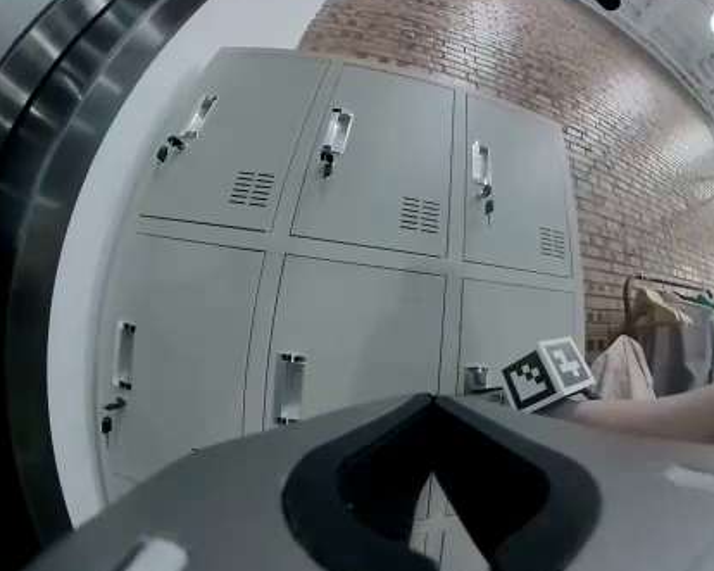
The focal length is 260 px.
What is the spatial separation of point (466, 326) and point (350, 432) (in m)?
0.380

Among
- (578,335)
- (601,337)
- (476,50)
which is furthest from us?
(476,50)

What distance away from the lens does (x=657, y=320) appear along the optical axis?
562mm

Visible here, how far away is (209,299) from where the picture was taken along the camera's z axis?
1.362 ft

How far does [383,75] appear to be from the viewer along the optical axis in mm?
496

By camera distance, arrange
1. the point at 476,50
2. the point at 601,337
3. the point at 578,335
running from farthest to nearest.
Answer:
1. the point at 476,50
2. the point at 601,337
3. the point at 578,335

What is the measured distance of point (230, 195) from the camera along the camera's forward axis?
44.6cm

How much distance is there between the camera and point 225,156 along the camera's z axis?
460 millimetres

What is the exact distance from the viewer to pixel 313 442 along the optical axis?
0.234 ft

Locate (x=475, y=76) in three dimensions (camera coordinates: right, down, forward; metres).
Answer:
(0.553, -1.106, 1.027)

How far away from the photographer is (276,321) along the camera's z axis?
41.3 centimetres

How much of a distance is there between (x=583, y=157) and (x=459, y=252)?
51.60 inches

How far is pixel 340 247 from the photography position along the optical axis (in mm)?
432

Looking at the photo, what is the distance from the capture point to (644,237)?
891 millimetres

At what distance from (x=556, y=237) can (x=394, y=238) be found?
352 millimetres

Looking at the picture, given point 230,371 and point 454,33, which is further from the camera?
point 454,33

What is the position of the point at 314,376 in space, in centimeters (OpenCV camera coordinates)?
(-6.7, 13.8, 39.7)

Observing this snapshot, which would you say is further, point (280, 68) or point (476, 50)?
point (476, 50)

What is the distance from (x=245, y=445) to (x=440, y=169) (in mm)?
508

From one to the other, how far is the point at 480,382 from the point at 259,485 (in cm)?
42.0

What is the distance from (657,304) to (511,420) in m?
1.189

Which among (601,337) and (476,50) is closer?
(601,337)

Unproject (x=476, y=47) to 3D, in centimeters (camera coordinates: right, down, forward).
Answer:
(61.3, -142.2, 107.7)
